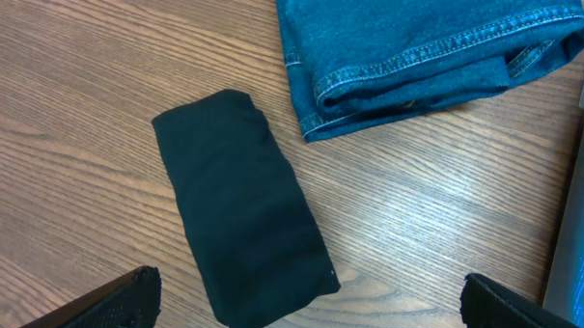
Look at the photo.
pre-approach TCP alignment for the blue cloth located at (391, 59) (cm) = 5.7 right, then 4.8 up
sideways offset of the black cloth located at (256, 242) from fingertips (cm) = 4.0 left
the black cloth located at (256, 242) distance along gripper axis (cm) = 12.0
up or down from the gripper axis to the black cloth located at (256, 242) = down
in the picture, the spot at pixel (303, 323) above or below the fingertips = below
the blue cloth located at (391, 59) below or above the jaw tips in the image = above
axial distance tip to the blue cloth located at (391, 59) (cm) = 15.9
